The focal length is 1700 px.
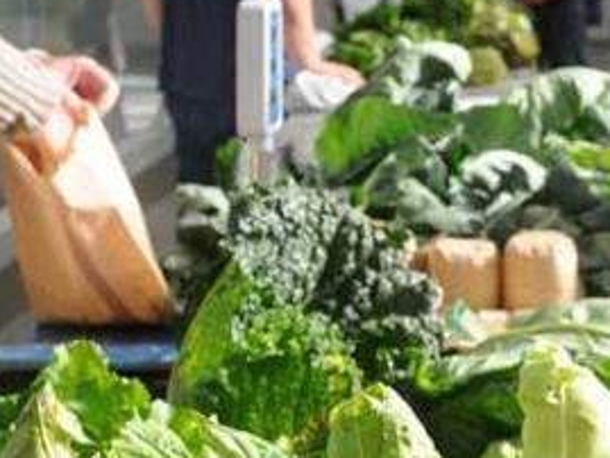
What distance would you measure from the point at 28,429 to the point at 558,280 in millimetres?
1379

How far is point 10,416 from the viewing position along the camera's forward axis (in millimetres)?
1481

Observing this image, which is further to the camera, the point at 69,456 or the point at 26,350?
the point at 26,350

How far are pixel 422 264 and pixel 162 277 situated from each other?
0.38 metres

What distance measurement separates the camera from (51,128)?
2.22 metres

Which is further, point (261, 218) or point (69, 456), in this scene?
point (261, 218)

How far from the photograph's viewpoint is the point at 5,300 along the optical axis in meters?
5.74

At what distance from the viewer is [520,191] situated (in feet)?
9.37

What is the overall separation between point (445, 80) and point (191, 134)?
116 cm

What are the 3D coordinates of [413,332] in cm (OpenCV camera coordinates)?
(11, 11, 174)

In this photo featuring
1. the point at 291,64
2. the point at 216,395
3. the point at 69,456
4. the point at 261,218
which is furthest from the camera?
the point at 291,64

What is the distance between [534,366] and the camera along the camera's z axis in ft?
4.22

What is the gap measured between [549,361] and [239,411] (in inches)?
14.2

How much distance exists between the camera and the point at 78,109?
2293mm

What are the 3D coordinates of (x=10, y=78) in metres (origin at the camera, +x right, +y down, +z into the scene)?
(-0.35, -0.18, 2.03)

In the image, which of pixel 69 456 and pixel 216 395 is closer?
pixel 69 456

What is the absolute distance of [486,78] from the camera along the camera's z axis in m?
5.40

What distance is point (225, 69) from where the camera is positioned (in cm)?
458

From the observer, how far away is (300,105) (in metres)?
4.16

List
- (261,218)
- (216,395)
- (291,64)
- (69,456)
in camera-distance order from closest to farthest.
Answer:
(69,456)
(216,395)
(261,218)
(291,64)

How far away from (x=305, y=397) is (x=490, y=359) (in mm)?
184

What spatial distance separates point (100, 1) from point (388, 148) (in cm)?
614

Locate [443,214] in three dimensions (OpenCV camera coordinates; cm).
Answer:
(22, -2, 268)
